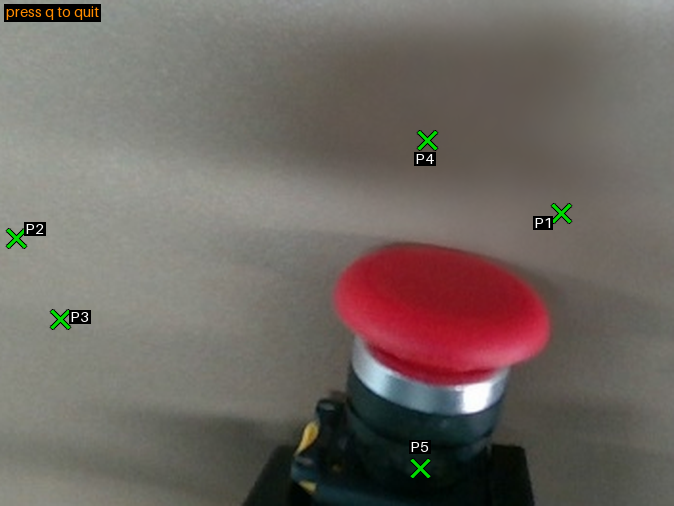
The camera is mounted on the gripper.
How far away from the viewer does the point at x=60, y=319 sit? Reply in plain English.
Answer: Maybe 0.169m.
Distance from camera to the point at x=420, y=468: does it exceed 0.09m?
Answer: yep
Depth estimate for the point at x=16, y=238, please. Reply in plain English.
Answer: 0.165m or so.
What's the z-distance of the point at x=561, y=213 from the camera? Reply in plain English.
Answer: Roughly 0.141m.
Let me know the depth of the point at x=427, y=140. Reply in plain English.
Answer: It's 0.142m away.
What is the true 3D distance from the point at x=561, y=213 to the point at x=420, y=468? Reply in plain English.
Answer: It's about 0.055m.
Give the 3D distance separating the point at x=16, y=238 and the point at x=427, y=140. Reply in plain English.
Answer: approx 0.088m
